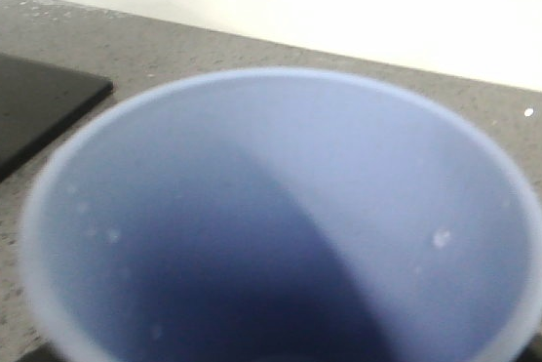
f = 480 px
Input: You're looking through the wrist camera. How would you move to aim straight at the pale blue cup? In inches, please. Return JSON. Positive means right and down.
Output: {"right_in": -0.3, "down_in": -0.5}
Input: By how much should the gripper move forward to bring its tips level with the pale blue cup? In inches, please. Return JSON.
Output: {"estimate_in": 0.9}
